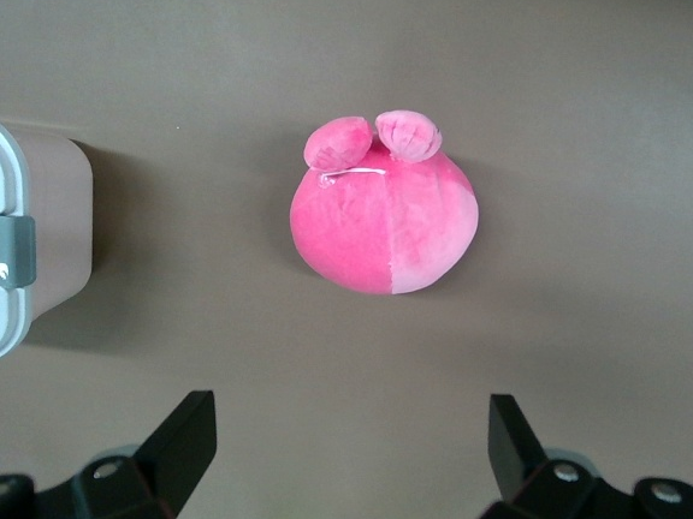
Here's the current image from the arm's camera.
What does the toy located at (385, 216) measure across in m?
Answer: ~0.179 meters
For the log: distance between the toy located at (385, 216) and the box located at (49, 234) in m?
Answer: ~0.339 meters
